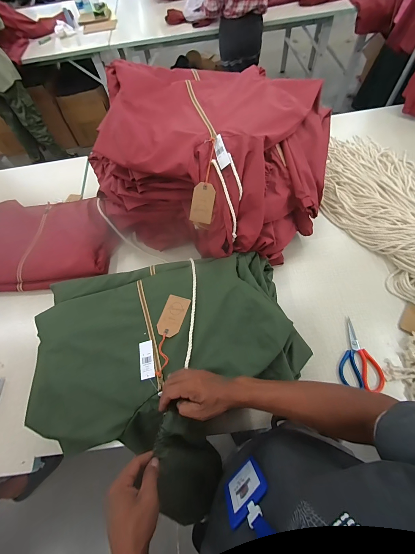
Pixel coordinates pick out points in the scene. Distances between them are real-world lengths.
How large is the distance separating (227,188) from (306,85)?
41.3 cm

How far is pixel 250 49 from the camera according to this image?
1.677 meters

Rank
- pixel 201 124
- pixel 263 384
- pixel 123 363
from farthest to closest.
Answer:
pixel 201 124, pixel 123 363, pixel 263 384

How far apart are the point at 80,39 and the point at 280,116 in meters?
2.154

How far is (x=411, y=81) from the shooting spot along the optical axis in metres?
0.999

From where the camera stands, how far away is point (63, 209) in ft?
2.867

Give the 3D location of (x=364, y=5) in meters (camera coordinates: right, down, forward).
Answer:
(1.041, -1.805, 1.639)

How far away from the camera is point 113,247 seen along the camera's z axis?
85.6 centimetres

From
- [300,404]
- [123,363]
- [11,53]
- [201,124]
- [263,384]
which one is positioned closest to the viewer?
[300,404]

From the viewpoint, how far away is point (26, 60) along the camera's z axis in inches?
67.64

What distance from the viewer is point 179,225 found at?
2.544 feet

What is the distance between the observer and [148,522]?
33.0 centimetres

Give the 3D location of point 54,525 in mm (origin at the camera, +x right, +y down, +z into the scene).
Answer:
(-799, 1295, 1286)

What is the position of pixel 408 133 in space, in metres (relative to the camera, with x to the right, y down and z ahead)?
(0.854, -0.609, 1.050)

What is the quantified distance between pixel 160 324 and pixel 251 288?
9.29 inches

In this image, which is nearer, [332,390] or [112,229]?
[332,390]

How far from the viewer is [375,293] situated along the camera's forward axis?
73.5cm

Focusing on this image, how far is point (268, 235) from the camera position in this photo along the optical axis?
678 millimetres

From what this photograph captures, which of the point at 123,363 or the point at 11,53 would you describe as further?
the point at 11,53

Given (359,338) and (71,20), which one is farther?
(71,20)

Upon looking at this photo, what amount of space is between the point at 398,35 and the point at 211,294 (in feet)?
5.921

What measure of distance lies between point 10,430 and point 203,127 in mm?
931

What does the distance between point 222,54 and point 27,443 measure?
7.601ft
